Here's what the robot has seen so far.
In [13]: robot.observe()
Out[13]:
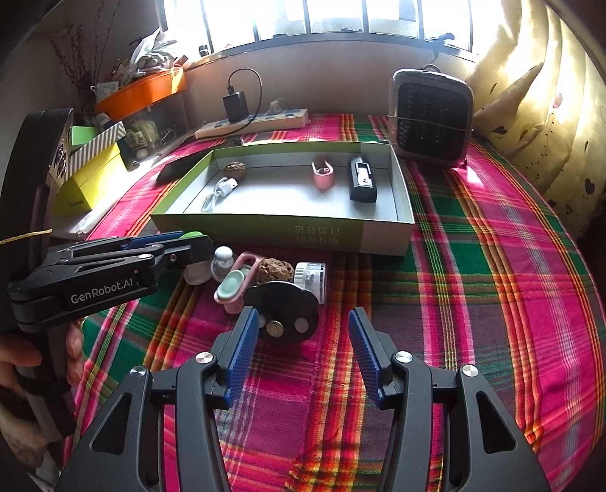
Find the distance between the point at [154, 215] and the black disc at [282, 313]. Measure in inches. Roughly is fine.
About 7 inches.
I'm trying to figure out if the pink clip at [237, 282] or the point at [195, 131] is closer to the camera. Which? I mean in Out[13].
The pink clip at [237, 282].
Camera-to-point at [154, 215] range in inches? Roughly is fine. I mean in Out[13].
About 8 inches.
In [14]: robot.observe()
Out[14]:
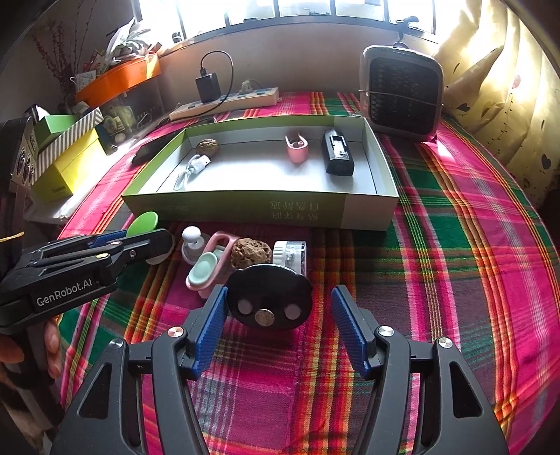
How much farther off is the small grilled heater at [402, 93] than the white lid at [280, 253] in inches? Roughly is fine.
About 3 inches.
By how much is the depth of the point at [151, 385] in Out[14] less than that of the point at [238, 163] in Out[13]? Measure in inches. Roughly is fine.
7 inches.
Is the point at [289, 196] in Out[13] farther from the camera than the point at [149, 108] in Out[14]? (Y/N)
N.
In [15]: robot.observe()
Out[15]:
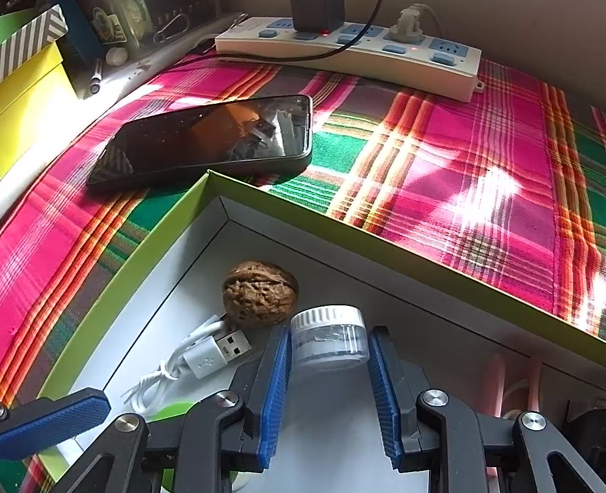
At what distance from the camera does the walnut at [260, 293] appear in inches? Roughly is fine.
About 5 inches.
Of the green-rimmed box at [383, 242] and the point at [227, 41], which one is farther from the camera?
The point at [227, 41].
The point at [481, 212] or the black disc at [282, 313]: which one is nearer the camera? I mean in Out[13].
The black disc at [282, 313].
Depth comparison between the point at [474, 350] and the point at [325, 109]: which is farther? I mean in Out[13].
The point at [325, 109].
